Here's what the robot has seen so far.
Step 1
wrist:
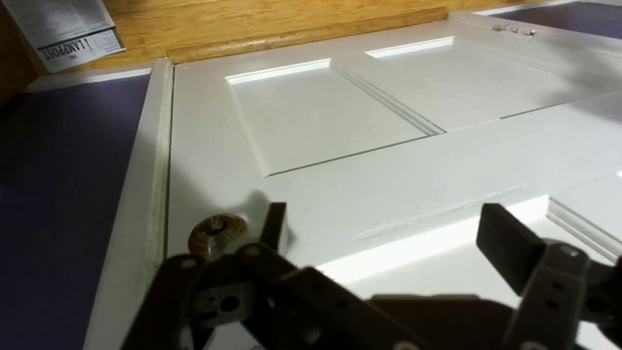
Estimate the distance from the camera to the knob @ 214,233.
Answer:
29.7 centimeters
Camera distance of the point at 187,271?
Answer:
10.3 centimeters
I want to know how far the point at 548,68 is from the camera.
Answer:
71.8 centimeters
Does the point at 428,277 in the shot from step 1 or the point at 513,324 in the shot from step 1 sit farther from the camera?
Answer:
the point at 428,277 in the shot from step 1
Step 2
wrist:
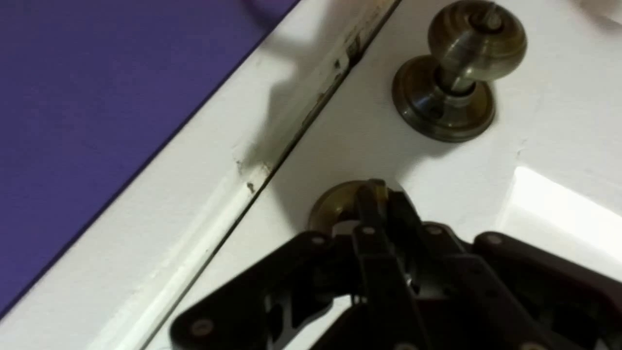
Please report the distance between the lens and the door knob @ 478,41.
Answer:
18.3 centimeters
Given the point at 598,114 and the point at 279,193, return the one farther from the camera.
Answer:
the point at 598,114
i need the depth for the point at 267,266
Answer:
10.6 centimeters
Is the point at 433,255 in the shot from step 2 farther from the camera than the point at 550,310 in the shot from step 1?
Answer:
yes
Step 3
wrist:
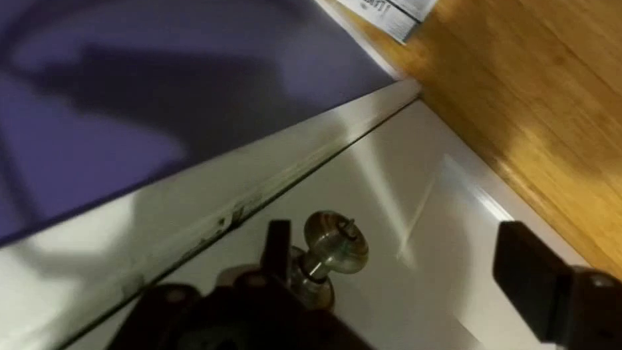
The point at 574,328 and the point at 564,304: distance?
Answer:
2.5 centimeters
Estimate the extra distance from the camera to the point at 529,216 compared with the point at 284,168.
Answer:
44.7 centimeters
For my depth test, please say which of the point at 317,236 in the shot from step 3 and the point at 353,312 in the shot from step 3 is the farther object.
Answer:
the point at 353,312 in the shot from step 3
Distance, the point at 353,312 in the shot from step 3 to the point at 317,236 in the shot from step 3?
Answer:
10.1 centimeters
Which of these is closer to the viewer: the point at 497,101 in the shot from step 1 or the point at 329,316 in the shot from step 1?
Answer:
the point at 329,316 in the shot from step 1
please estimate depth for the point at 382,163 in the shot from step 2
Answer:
21.6 centimeters
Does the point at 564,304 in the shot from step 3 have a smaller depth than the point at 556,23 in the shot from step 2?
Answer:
yes
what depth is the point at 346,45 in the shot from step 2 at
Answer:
24.2 centimeters
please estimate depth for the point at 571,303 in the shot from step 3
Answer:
10.5 centimeters
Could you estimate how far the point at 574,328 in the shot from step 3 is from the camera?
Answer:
9.4 centimeters
